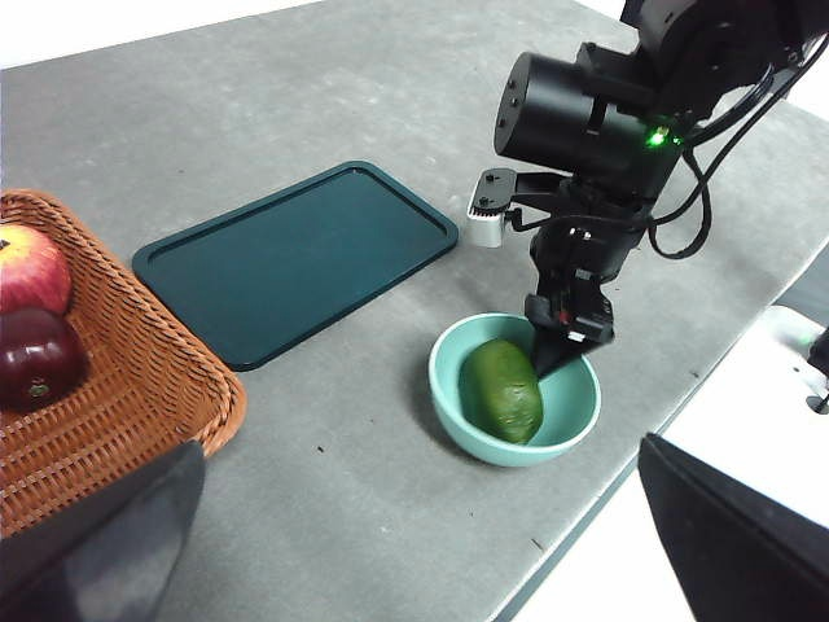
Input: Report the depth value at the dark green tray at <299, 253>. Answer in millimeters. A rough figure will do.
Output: ~543 mm
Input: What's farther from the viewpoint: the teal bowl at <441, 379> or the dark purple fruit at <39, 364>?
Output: the teal bowl
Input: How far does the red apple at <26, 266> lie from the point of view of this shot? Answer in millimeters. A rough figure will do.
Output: ~399 mm
